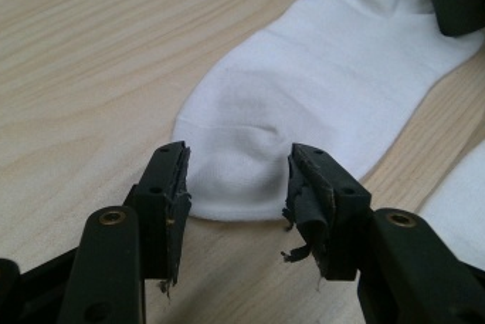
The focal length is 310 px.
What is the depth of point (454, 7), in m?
0.155
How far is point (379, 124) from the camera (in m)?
0.137
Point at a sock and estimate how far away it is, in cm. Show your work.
Pixel: (322, 85)
Edges: (261, 31), (370, 167)
Apparent span = √((370 − 261)² + (167 − 31)²) = 174 px
Actual span ≈ 8.4 cm
Distance from the camera = focal length × actual span / apparent span = 310 × 8.4 / 174 = 15.0 cm
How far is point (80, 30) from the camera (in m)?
0.150
